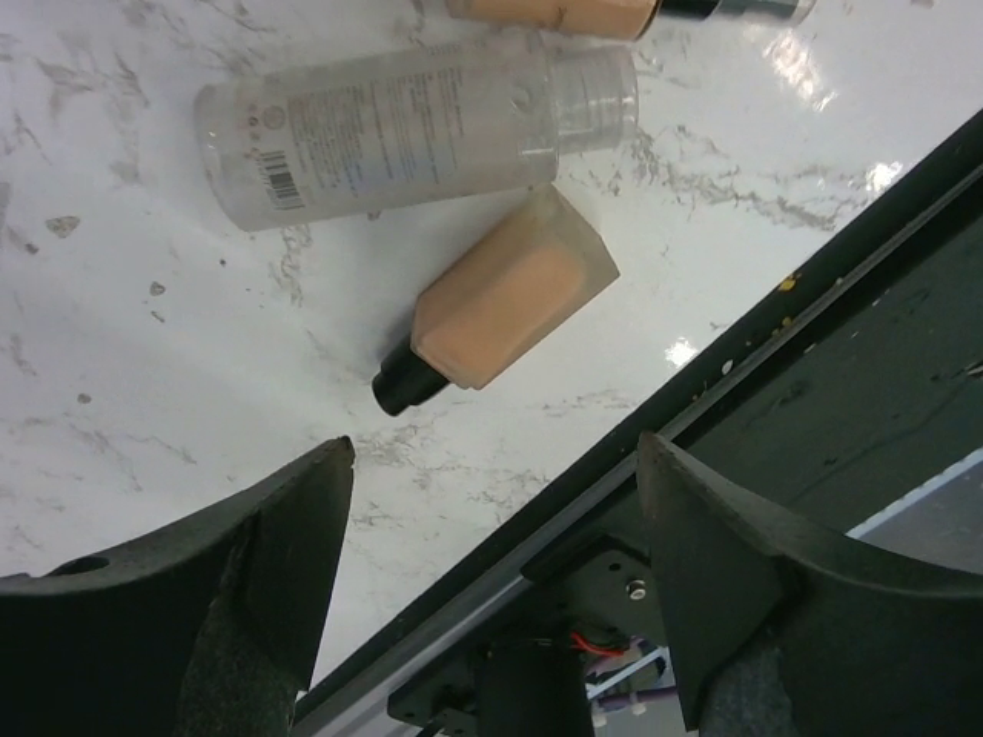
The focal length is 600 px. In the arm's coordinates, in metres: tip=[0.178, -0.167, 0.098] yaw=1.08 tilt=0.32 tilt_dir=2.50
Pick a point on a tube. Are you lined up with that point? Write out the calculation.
Tube: at (507, 304)
Spot straight below the gripper: (487, 329)
Error right in the picture ≈ 0.007 m
Error up in the picture ≈ 0.008 m
Picture right, in the arm's axes = (cos(yaw), sin(yaw)) = (cos(1.08), sin(1.08)) = (0.471, 0.882)
Picture up, in the arm's axes = (-sin(yaw), cos(yaw)) = (-0.882, 0.471)
Move = error right × picture right + error up × picture up = 0.007 × (0.471, 0.882) + 0.008 × (-0.882, 0.471) = (-0.004, 0.010) m
Goal = tip + move = (0.178, -0.167) + (-0.004, 0.010) = (0.174, -0.157) m
Distance to move = √((-0.004)² + 0.010²) = 0.011 m
Lined up (within 0.02 m)? 0.011 < 0.02, so yes
